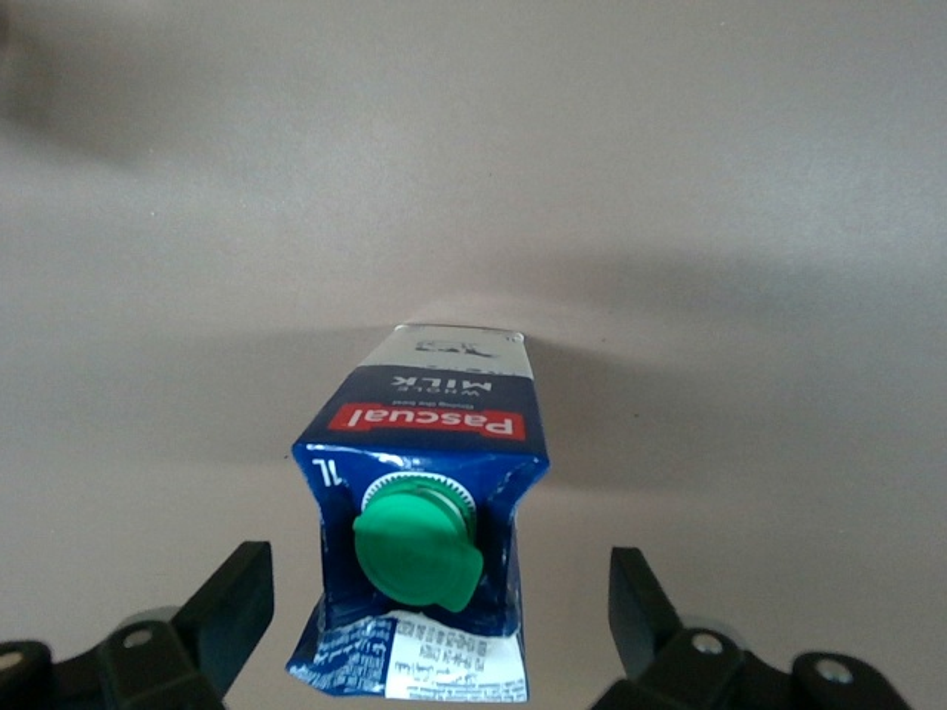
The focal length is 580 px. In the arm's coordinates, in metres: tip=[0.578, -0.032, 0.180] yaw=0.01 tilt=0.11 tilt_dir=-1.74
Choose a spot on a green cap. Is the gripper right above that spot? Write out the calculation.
Green cap: pixel (416, 528)
Going straight down, the gripper lands at: (442, 578)
Offset right in the picture ≈ -0.005 m
Offset up in the picture ≈ 0.023 m
Picture right, in the arm's axes = (cos(yaw), sin(yaw)) = (cos(0.01), sin(0.01)) = (1.000, 0.010)
Picture up, in the arm's axes = (-sin(yaw), cos(yaw)) = (-0.010, 1.000)
Move = offset right * picture right + offset up * picture up = -0.005 * (1.000, 0.010) + 0.023 * (-0.010, 1.000) = (-0.005, 0.023) m
Target = tip + move = (0.578, -0.032) + (-0.005, 0.023) = (0.573, -0.009) m
Distance to move = sqrt((-0.005)^2 + 0.023^2) = 0.024 m
Lined up (within 0.02 m)? 0.024 >= 0.02, so no
